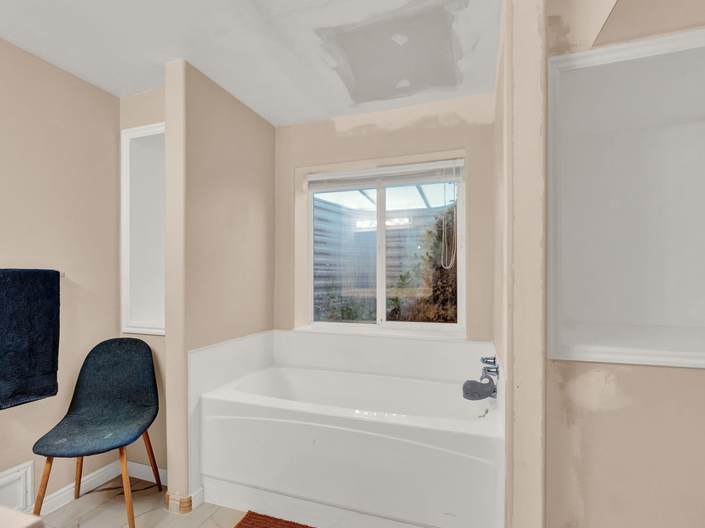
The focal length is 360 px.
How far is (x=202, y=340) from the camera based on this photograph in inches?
83.3

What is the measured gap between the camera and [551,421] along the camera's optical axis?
1.34 m

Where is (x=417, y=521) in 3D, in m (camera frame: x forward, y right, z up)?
(1.65, 0.30, -1.18)

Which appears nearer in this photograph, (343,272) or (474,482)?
(474,482)

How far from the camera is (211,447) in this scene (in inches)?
80.9

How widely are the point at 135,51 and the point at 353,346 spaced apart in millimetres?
2212

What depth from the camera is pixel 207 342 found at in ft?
7.07

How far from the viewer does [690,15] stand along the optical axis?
1241 mm

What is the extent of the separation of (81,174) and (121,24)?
916 millimetres

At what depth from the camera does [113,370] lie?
7.15 ft

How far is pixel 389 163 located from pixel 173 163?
1.44 meters

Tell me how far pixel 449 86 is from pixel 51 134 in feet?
7.72

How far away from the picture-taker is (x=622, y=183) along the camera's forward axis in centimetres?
178

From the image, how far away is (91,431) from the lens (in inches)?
73.7

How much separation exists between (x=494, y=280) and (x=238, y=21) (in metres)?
1.97

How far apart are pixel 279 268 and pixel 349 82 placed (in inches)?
56.8

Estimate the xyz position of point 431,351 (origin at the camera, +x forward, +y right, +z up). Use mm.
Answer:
(2453, 539, -592)

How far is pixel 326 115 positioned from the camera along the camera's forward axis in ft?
8.95

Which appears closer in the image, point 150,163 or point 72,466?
point 72,466

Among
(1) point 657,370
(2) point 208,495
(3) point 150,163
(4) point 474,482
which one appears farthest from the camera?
(3) point 150,163

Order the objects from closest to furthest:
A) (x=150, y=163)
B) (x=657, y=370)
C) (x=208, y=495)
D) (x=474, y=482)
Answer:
1. (x=657, y=370)
2. (x=474, y=482)
3. (x=208, y=495)
4. (x=150, y=163)

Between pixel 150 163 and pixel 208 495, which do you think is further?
pixel 150 163

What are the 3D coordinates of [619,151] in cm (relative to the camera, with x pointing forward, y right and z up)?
(180, 132, 56)
